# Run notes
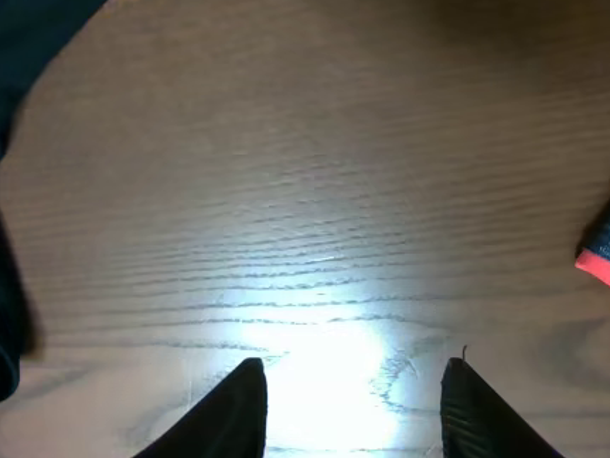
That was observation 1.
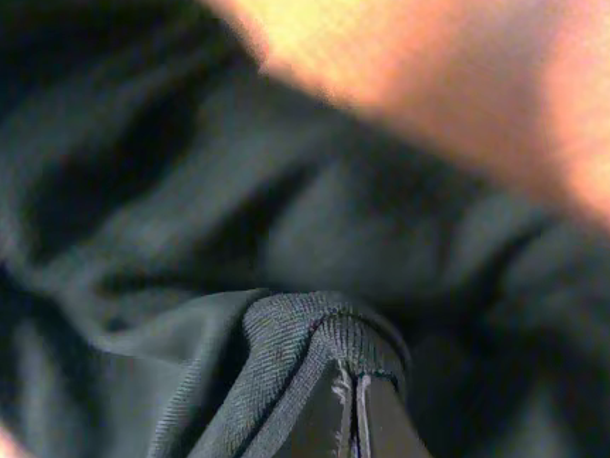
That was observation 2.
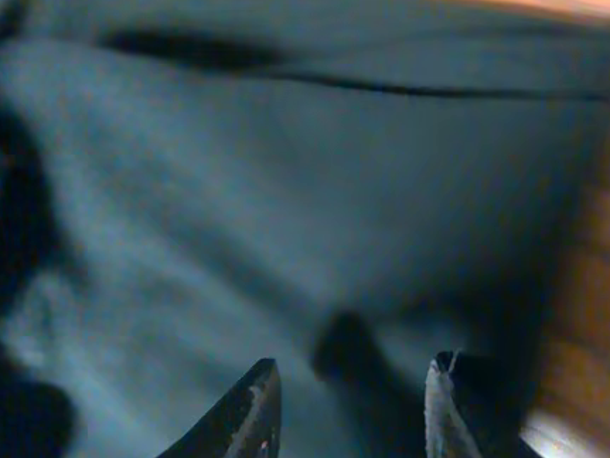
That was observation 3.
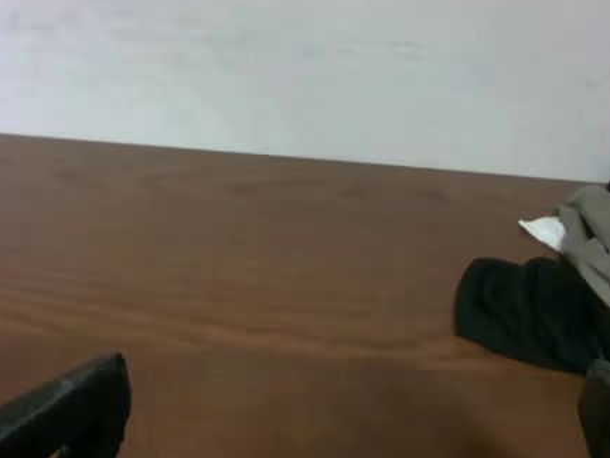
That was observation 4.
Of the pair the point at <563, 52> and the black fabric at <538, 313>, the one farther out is the point at <563, 52>.
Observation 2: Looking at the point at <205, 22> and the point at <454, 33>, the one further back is the point at <454, 33>.
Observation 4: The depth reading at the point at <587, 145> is 55.5 cm.
